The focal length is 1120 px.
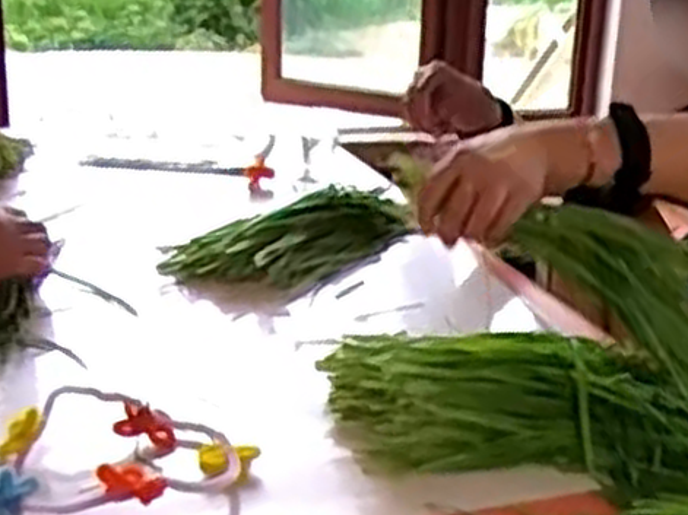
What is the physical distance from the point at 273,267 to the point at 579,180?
1.093 ft

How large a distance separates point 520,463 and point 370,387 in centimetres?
11.8

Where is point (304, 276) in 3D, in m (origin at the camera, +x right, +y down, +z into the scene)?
(-0.039, 0.019, 1.102)

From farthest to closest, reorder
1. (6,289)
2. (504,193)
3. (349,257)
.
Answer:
(349,257)
(6,289)
(504,193)

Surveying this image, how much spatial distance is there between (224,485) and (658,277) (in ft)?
1.224

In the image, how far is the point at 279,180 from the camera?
141.1 centimetres

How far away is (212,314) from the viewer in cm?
108.8

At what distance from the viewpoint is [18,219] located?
3.385 feet

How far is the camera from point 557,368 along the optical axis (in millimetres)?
801

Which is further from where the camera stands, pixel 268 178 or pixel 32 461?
pixel 268 178

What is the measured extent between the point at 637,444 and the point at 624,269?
0.135 m

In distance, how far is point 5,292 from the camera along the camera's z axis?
39.19 inches

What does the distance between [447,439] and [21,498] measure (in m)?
0.288

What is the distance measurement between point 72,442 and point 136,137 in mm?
800

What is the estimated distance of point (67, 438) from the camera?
2.564 feet

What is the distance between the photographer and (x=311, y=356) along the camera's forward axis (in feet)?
3.117

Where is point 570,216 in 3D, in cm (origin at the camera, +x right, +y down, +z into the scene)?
(16.7, -3.0, 83.2)

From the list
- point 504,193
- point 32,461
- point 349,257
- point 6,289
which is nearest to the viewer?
point 32,461

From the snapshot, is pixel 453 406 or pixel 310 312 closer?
pixel 453 406

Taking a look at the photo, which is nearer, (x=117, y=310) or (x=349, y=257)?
(x=117, y=310)

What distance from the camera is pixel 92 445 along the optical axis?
786 mm

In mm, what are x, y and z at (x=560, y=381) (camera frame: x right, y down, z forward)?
(153, 88, 798)

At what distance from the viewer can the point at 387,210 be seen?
48.02 inches
